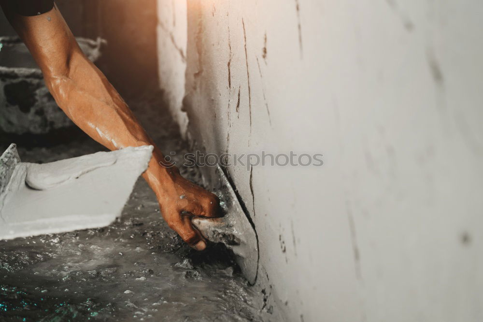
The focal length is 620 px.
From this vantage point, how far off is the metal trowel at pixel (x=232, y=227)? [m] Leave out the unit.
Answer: 1.01
